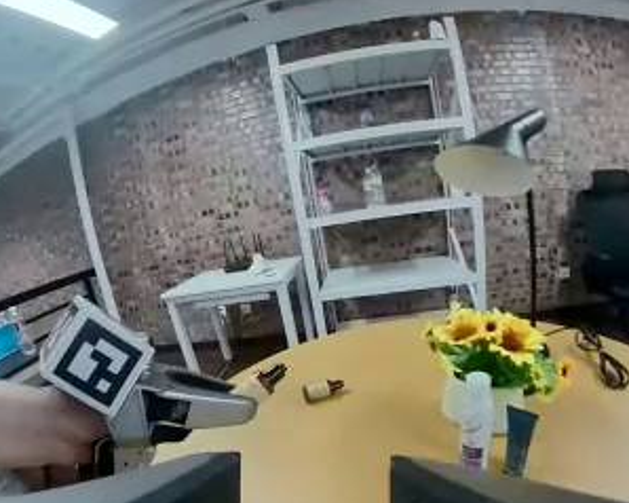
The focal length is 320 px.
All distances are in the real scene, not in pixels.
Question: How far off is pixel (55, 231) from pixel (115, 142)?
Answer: 1.31 m.

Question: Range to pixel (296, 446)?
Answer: 0.44 m.

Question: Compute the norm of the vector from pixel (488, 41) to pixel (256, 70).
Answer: 1.73 m.

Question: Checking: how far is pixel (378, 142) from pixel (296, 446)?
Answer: 1.98 m.

